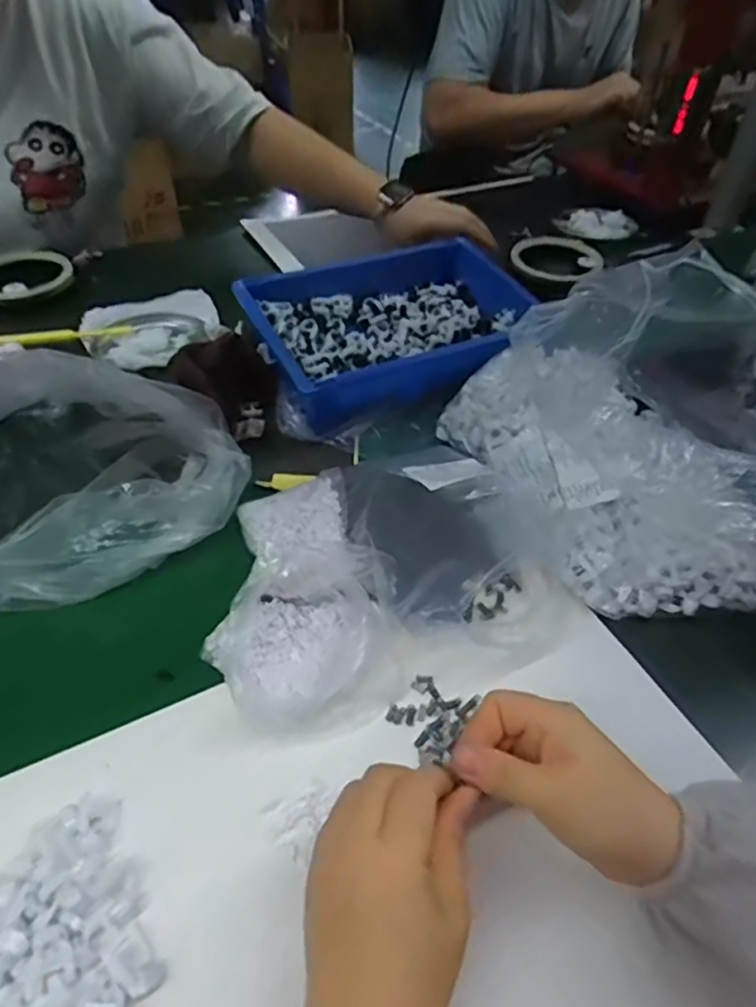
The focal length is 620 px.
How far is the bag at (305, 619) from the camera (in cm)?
45.4
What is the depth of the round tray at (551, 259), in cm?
86.8
